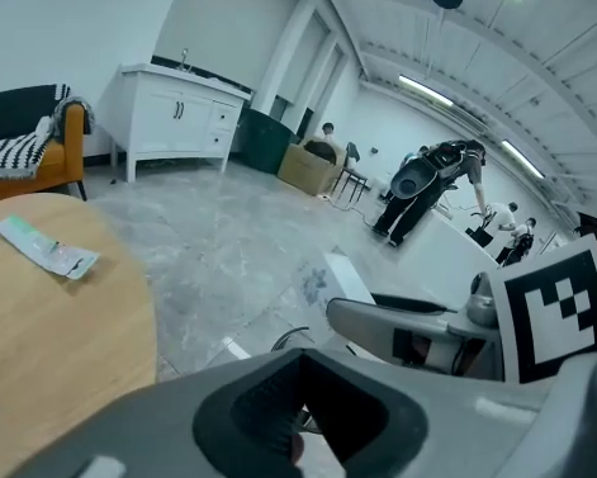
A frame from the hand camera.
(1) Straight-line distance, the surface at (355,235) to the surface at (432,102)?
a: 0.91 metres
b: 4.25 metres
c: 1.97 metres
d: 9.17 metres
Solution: b
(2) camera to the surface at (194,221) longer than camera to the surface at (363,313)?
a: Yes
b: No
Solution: a
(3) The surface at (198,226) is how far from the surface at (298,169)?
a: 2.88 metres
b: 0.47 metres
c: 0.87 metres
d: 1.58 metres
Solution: d
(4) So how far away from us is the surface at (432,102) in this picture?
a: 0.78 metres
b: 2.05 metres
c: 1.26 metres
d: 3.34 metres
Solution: d
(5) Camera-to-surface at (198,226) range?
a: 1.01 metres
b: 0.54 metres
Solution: a
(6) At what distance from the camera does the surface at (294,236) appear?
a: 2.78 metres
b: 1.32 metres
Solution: b
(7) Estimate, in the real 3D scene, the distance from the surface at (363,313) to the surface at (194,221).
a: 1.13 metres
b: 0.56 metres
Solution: a
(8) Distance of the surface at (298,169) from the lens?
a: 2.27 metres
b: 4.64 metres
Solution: a
